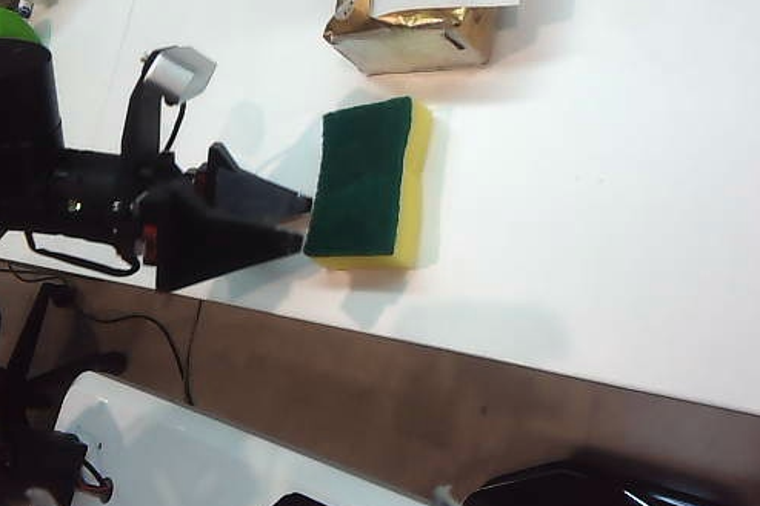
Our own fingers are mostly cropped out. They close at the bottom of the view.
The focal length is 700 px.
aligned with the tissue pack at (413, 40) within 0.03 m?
No
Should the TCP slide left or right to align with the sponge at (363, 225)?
Right
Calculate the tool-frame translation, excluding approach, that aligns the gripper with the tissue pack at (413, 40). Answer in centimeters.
6.2 cm right, 4.2 cm down
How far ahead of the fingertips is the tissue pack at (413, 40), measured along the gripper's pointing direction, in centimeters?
36.4 cm
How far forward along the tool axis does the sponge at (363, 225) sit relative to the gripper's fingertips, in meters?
0.304 m
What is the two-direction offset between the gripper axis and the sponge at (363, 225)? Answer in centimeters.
3.3 cm right, 13.8 cm down
